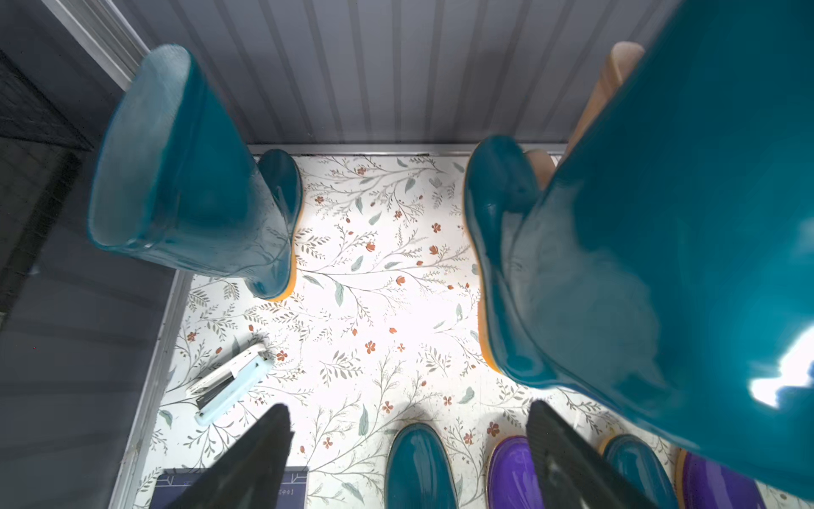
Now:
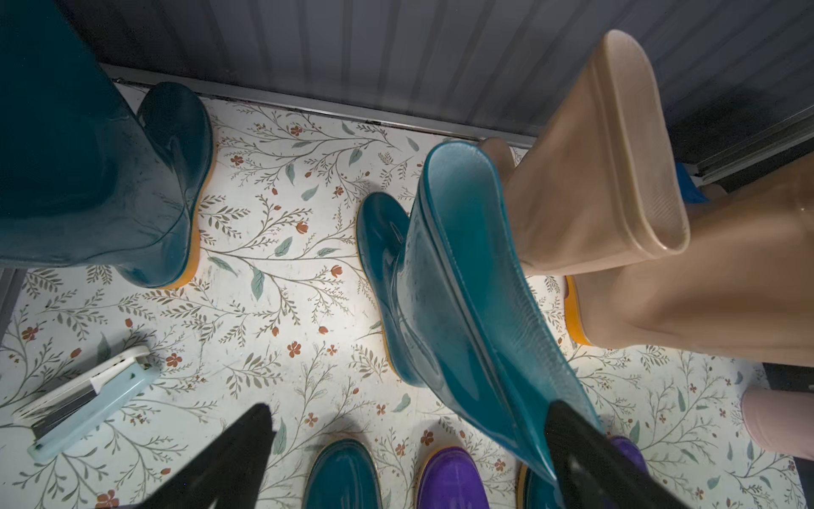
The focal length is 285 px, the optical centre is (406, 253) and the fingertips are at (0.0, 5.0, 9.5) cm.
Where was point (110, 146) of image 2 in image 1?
[251, 193]
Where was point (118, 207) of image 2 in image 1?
[254, 236]
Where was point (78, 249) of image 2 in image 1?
[229, 265]
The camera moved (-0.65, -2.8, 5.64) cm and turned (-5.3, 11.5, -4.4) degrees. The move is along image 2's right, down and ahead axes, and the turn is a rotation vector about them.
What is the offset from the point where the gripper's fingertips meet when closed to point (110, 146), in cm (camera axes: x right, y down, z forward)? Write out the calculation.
Match in image 1: (251, 193)
Lens distortion: small
Without the rotation = (251, 193) rotated by (5.3, -11.5, 4.4) degrees = (168, 137)
Shift in x = 168 - 110 = 58 px
Pixels from centre = 168 - 406 = -238 px
Depth = (focal length * move right - pixels from centre * move ahead) / shift = (285 * (-0.65) - (-238) * 5.64) / 58 = (-185.25 - (-1342.32)) / 58 = 1157.07 / 58 = 19.9 cm
Right of the camera ~ -20.7 cm
Down from the camera ~ -7.1 cm
Offset = (right, down, depth) - fingertips = (-20.7, -7.1, 19.9) - (0.0, 5.0, 9.5) = (-20.7, -12.1, 10.4) cm
Is that point where the fingertips would close? no
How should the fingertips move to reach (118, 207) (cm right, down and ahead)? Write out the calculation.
Match in image 1: (254, 236)
Lens distortion: small
Without the rotation = (254, 236) rotated by (5.3, -11.5, 4.4) degrees = (171, 189)
Shift in x = 171 - 118 = 53 px
Pixels from centre = 171 - 406 = -235 px
Depth = (focal length * move right - pixels from centre * move ahead) / shift = (285 * (-0.65) - (-235) * 5.64) / 53 = (-185.25 - (-1325.4)) / 53 = 1140.15 / 53 = 21.5 cm
Right of the camera ~ -21.8 cm
Down from the camera ~ -3.3 cm
Offset = (right, down, depth) - fingertips = (-21.8, -3.3, 21.5) - (0.0, 5.0, 9.5) = (-21.8, -8.3, 12.0) cm
Is that point where the fingertips would close? no
